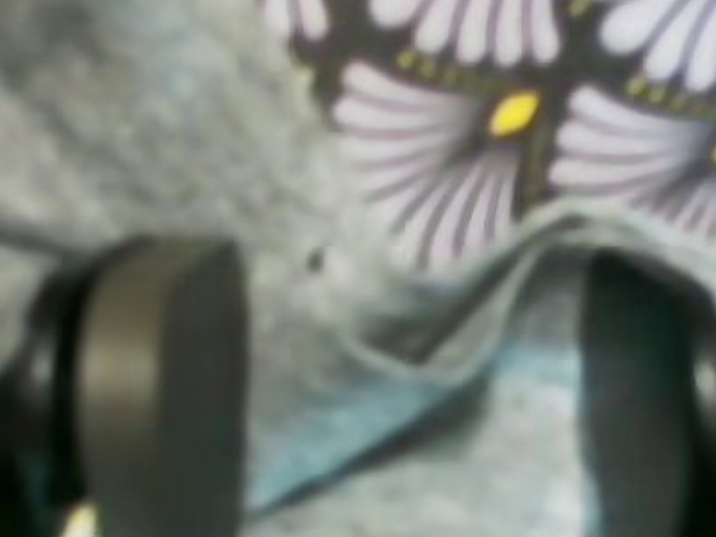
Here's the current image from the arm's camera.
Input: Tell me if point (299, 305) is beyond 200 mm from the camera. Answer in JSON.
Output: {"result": false}
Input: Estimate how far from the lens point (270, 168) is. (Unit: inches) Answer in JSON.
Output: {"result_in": 4.7}
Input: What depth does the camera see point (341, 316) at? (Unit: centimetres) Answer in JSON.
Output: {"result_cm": 11.2}
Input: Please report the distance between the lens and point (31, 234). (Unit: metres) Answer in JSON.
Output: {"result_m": 0.111}
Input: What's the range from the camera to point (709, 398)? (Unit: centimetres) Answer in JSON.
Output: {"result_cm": 8.1}
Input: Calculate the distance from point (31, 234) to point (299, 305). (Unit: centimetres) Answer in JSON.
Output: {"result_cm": 3.0}
